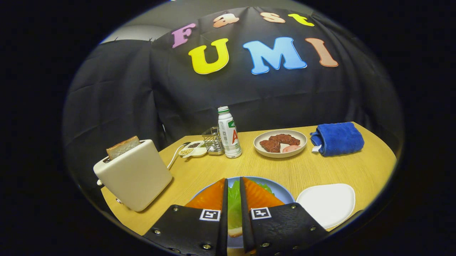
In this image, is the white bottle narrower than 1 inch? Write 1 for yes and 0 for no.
0
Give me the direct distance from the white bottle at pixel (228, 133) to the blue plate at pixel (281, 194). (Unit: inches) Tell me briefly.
Looks like 10.5 inches.
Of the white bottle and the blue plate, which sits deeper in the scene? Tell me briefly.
That's the white bottle.
